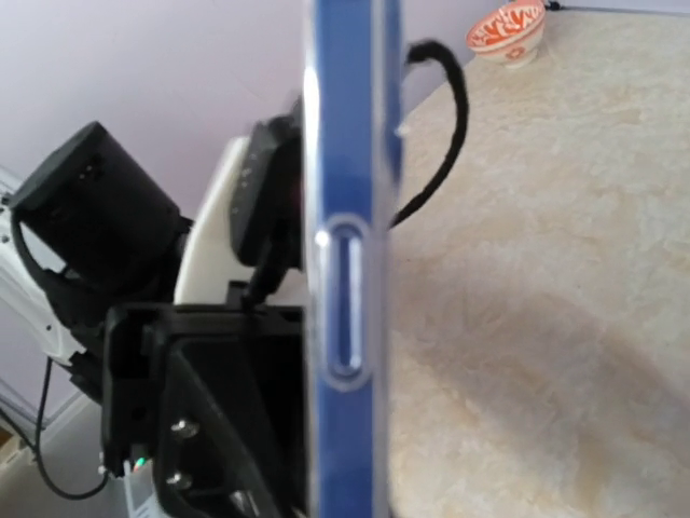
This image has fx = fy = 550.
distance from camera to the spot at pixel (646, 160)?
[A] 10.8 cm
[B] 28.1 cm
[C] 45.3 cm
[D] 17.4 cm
C
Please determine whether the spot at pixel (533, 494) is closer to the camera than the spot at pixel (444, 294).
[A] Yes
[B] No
A
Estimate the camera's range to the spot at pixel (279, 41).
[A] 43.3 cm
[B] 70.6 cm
B
